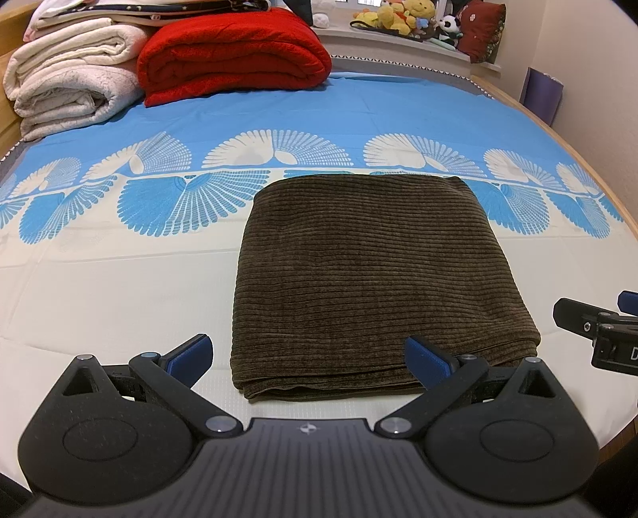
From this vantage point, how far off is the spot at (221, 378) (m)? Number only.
0.266
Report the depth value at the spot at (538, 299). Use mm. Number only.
343
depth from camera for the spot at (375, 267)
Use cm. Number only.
29.9
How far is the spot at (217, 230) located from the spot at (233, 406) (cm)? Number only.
24.1
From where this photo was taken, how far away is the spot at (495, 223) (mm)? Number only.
442
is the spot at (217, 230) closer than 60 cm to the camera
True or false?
True
